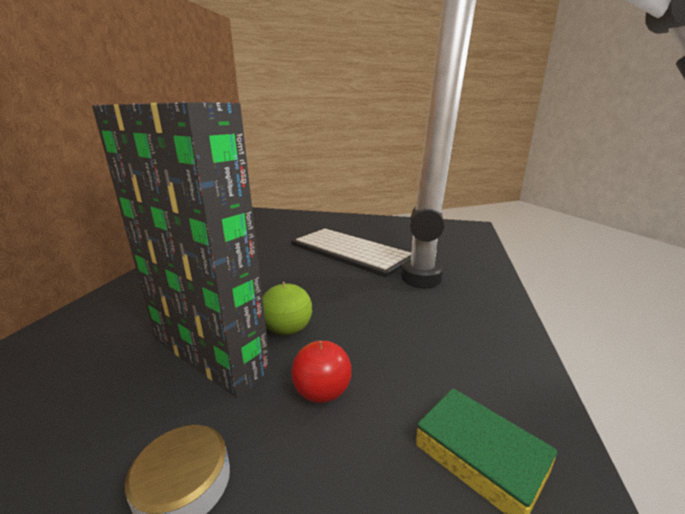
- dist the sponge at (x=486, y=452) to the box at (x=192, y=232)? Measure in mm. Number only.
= 364
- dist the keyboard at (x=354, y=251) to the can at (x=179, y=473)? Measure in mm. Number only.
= 585
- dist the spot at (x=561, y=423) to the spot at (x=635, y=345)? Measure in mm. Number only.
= 1584
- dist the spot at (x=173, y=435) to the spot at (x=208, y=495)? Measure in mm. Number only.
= 72
